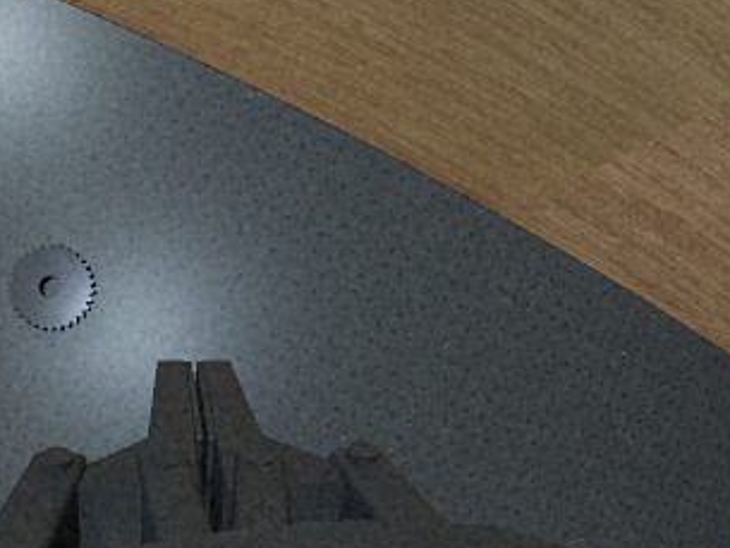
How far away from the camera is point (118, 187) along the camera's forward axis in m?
0.361

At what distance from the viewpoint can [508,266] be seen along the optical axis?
420 millimetres

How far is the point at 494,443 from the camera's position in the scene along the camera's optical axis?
0.405 meters

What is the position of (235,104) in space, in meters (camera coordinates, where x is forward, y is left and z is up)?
(0.386, 0.074, 0.099)

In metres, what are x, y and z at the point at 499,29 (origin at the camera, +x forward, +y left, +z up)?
(0.809, -0.180, 0.289)

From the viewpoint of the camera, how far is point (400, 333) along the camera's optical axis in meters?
0.396

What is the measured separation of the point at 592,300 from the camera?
0.435 metres

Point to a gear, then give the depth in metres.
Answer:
(37,278), 0.329 metres

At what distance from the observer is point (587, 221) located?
136.0 centimetres

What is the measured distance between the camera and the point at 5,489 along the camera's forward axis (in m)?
0.326

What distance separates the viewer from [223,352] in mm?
367
